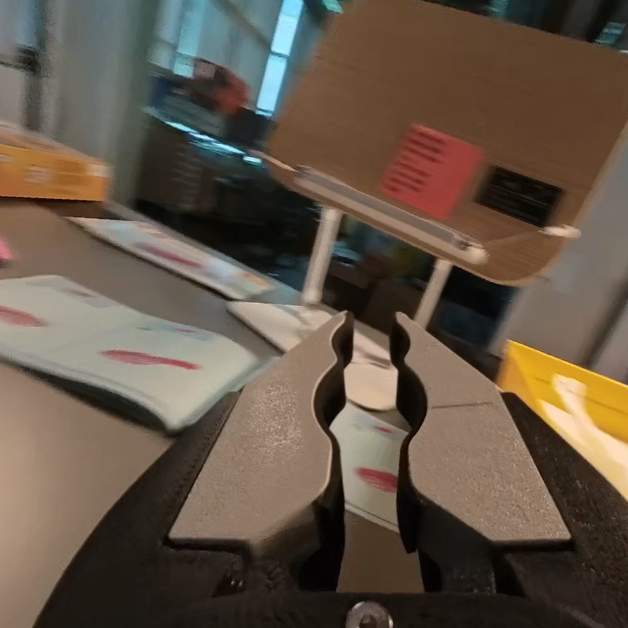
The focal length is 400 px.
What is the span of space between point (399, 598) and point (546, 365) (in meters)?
0.369

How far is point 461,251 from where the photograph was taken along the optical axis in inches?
13.88

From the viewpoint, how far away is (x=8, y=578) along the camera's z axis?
14.9cm

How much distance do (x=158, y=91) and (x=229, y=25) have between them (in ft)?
4.838

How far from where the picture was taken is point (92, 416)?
0.239 meters

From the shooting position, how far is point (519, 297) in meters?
3.639

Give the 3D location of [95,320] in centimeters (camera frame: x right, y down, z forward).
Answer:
(-16.5, 0.9, 34.1)

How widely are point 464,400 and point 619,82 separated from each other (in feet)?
1.361

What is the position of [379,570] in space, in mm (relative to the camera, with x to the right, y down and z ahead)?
(35, 134, 191)

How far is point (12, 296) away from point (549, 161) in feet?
1.496

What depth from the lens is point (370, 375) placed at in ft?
1.366

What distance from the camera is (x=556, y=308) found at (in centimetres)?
353.4

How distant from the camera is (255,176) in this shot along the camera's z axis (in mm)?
4551

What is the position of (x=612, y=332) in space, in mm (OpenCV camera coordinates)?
(2798, 171, 3323)

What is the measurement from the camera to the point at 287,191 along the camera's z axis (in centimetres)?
421.3

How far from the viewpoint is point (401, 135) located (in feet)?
1.374

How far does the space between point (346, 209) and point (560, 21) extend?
13.881 feet

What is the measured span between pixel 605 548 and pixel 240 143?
4.668m
